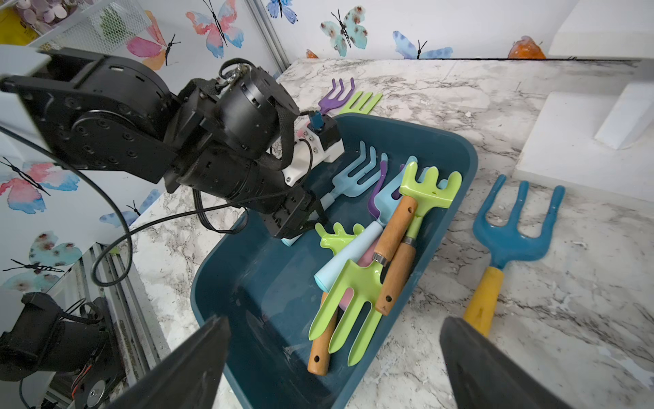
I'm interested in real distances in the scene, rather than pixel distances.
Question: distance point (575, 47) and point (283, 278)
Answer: The Euclidean distance from point (575, 47) to point (283, 278) measures 37.6 cm.

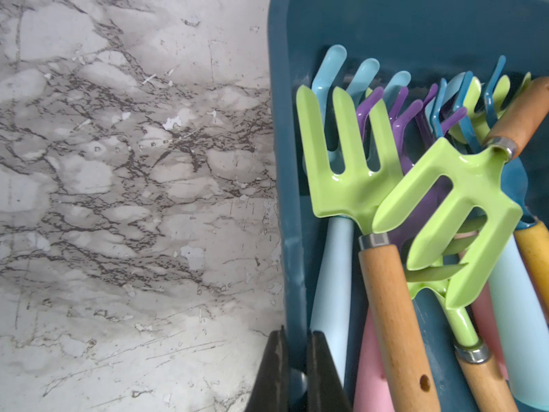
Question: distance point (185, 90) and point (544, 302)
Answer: The Euclidean distance from point (185, 90) to point (544, 302) measures 28.2 cm.

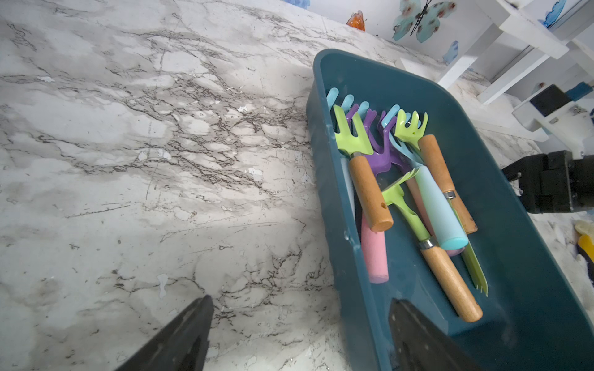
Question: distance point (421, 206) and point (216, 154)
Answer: The Euclidean distance from point (421, 206) to point (216, 154) measures 24.3 cm.

